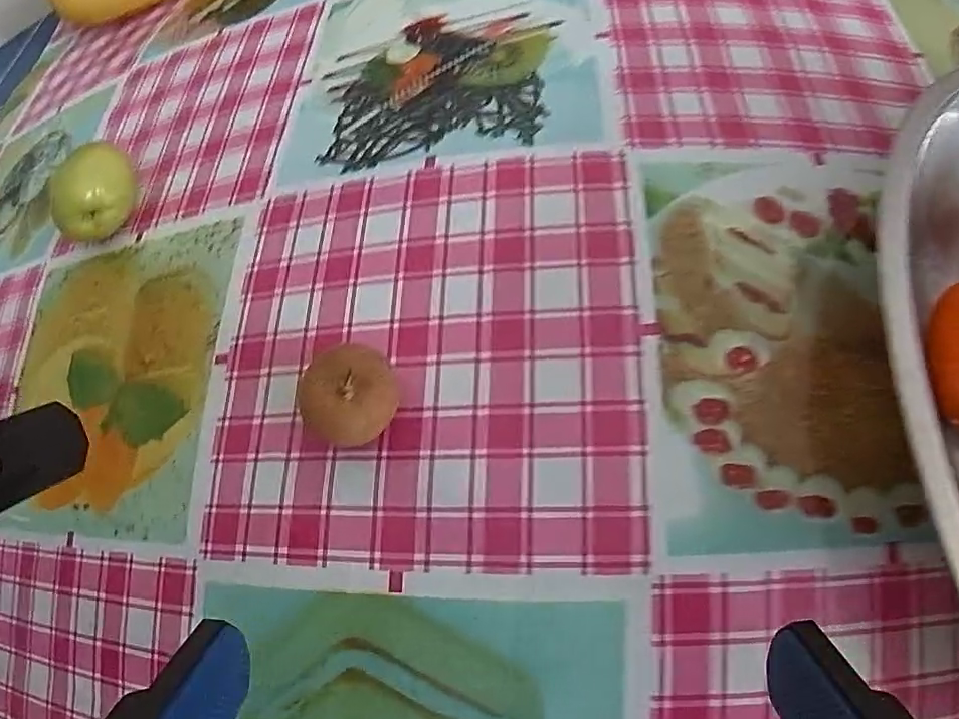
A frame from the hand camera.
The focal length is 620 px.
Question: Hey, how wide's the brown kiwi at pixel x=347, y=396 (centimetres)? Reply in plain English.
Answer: 2.5 cm or so.

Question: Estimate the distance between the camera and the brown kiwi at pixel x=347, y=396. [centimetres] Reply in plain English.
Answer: Depth: 14.2 cm.

